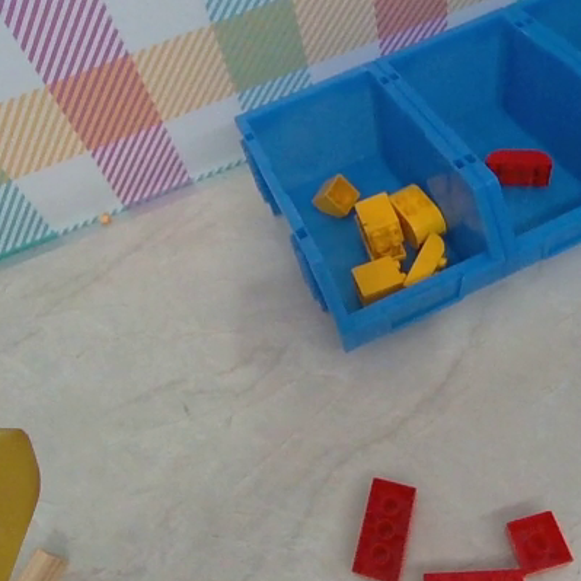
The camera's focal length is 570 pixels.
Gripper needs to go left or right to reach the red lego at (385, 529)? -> Right.
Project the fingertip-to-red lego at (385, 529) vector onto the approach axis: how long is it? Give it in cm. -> About 20.0 centimeters.
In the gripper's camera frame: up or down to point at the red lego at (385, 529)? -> Down.
